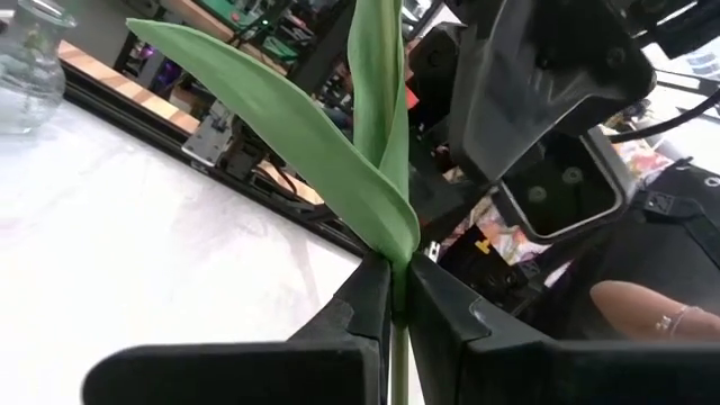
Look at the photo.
Depth of the surface at column 271, row 180 from the viewer (centimetres)? Leave out the unit. 63.9
Which is closer to the camera if you compare the surface at column 122, row 232 and the surface at column 345, row 27? surface at column 122, row 232
Which is at less depth: the surface at column 519, row 181 or the surface at column 143, row 129? surface at column 519, row 181
How far does the camera sit from the surface at column 124, row 306 (centimetres)? Leave out the unit. 30.9
Looking at this photo, what's the depth of the surface at column 516, row 62 (centimetres)? Leave out the unit. 10.8
Calculate the distance from the surface at column 519, row 181 to the surface at column 122, row 232. [centimetres] Leave out the unit. 37.7
